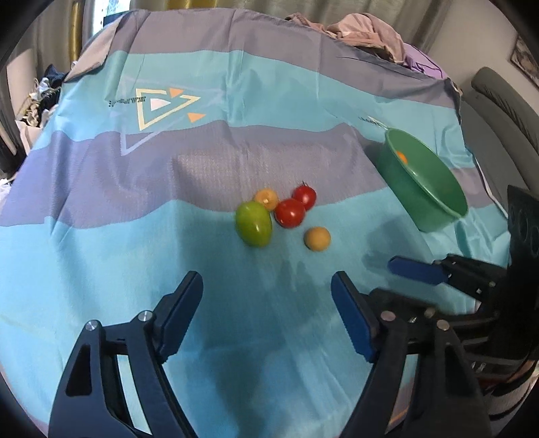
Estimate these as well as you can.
When the cloth seen at (199,110) is moved to the green fruit seen at (253,219), is the motion up or down in the image? Answer: down
in this photo, which way does the green bowl seen at (444,206) have to slide to end up at the green fruit seen at (253,219): right or left? Answer: left
Across the image, toward the cloth seen at (199,110), which way does the green bowl seen at (444,206) need to go? Left or right? Answer: left
